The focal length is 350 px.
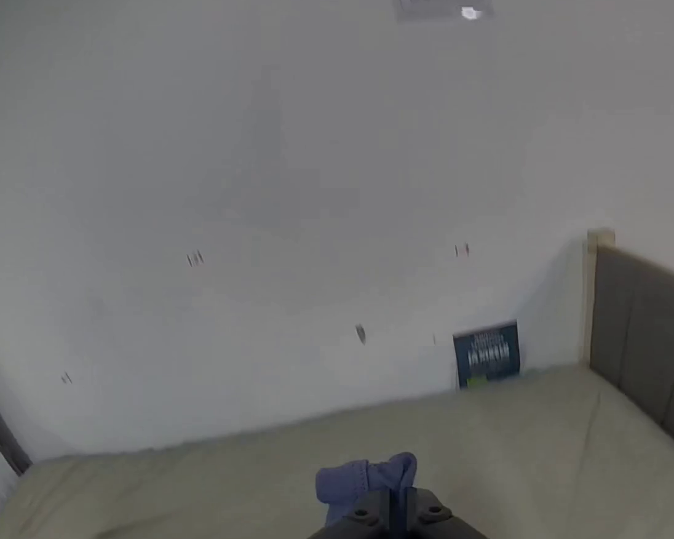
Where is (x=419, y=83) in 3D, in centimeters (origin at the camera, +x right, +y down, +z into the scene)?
(15.9, -41.4, 69.7)

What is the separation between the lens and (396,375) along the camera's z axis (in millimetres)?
852

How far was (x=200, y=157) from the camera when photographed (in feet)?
2.472

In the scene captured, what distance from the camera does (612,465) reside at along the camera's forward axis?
1.280 ft

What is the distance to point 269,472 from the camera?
26.11 inches

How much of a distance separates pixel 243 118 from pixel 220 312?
45.0 cm

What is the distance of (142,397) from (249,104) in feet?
2.717

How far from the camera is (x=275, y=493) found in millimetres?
597

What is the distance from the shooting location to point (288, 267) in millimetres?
803

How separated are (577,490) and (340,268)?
0.655m

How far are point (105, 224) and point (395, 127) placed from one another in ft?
2.408

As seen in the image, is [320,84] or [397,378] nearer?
[320,84]

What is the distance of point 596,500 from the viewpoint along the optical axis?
34.7 cm

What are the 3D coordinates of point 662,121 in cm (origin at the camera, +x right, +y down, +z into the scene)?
(86.3, -49.2, 64.6)

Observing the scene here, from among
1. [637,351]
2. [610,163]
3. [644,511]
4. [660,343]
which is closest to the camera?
[644,511]

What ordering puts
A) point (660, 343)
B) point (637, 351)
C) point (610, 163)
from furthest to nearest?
point (610, 163) → point (637, 351) → point (660, 343)

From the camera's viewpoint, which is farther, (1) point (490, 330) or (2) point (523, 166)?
(1) point (490, 330)

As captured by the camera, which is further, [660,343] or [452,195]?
[452,195]

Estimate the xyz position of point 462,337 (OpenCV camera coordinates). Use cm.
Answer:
(31.1, 16.5, 82.0)

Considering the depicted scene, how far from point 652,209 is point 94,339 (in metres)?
1.628

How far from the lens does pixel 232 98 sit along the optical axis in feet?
2.368

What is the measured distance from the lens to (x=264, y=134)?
0.739 m

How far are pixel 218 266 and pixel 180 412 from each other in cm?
45.4
